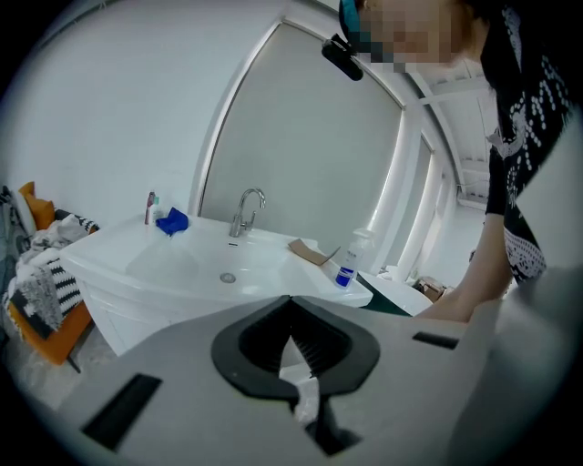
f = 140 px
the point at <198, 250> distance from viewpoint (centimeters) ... 50.5
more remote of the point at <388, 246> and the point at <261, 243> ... point at <388, 246>
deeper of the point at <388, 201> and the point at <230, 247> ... point at <388, 201>
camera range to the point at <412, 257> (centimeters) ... 172.2
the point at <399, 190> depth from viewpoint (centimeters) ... 114.8
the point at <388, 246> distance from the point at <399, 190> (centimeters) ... 60.0
